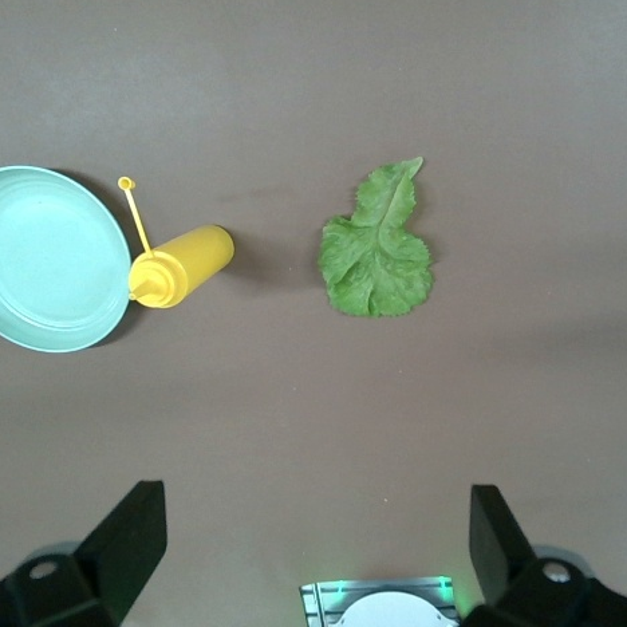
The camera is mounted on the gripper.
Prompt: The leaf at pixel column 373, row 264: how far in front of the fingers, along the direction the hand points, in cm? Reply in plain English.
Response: The along-axis distance from the fingertips to the leaf at pixel column 373, row 264 works out to 38 cm.

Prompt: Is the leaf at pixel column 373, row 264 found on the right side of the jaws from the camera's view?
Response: Yes

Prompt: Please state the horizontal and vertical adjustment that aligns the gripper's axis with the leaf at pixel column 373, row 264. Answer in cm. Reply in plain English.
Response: The in-plane displacement from the gripper axis to the leaf at pixel column 373, row 264 amounts to 3 cm to the right and 6 cm up.

